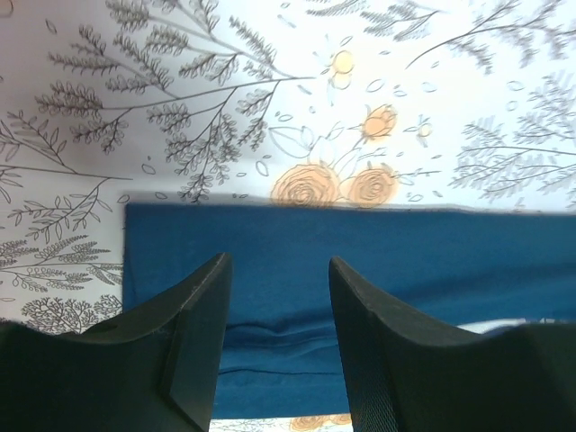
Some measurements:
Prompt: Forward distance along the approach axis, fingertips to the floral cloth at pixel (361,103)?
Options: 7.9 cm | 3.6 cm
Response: 7.9 cm

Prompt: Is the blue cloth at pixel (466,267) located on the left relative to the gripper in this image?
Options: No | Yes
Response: No

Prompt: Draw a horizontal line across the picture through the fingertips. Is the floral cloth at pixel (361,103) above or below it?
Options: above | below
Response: above

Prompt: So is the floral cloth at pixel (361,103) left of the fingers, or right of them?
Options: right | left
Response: right

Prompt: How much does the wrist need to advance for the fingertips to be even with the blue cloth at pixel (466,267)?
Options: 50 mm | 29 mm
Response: 50 mm

